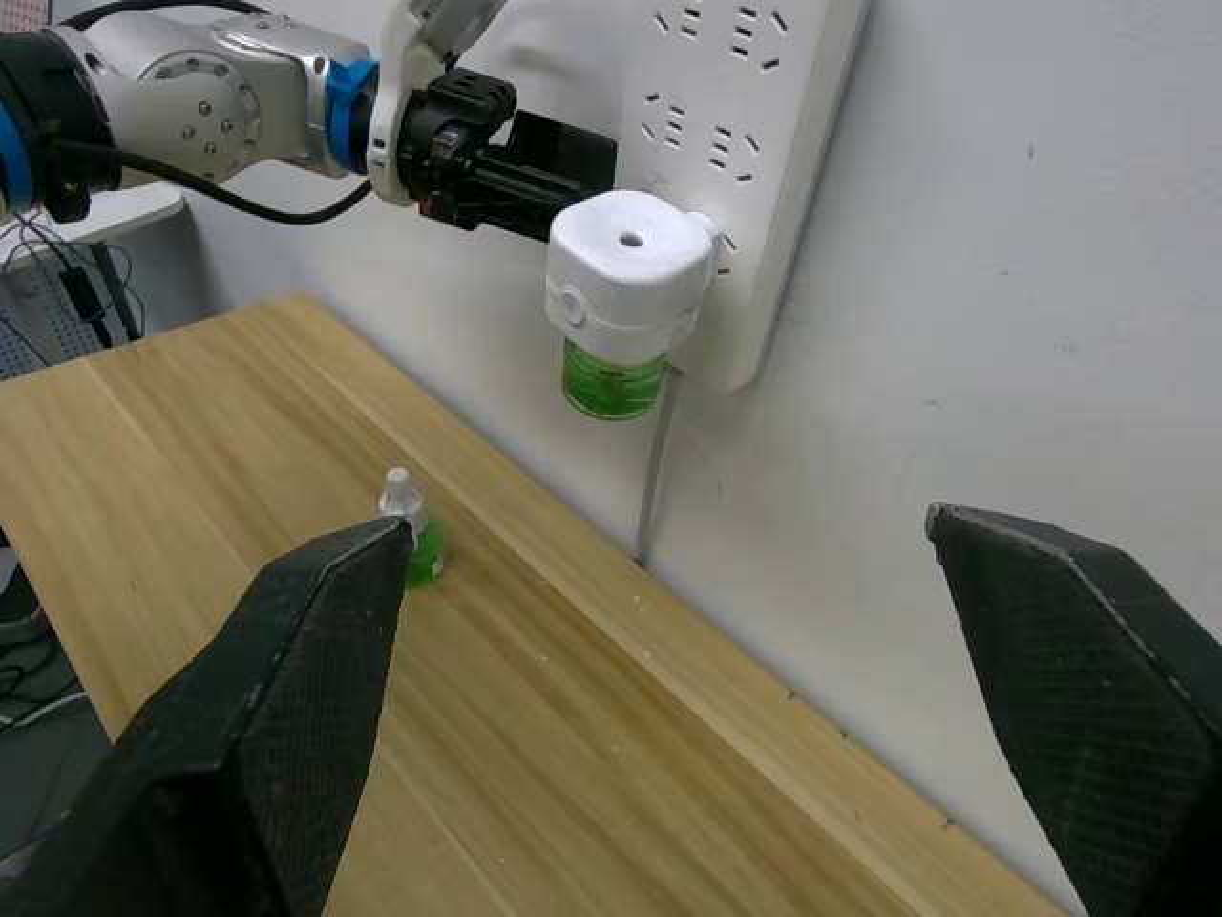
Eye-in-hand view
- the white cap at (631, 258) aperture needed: 5.9 cm
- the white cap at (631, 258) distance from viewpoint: 25.4 cm
